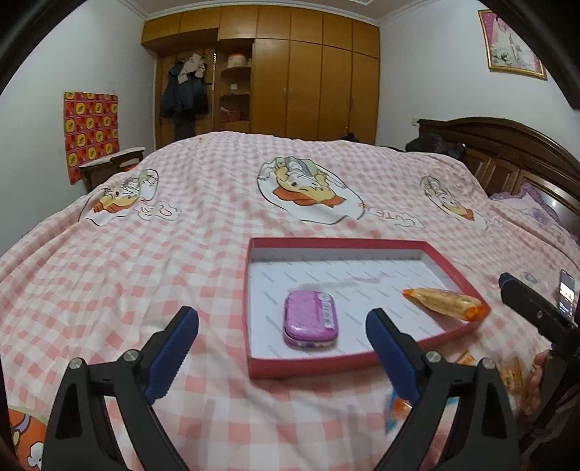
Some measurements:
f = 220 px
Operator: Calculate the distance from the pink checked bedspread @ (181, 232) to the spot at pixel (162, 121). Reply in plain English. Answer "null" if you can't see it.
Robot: Roughly 322.8 centimetres in a straight line.
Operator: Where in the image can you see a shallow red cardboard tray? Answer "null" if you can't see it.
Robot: (336, 244)
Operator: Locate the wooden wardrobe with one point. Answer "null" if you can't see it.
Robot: (311, 79)
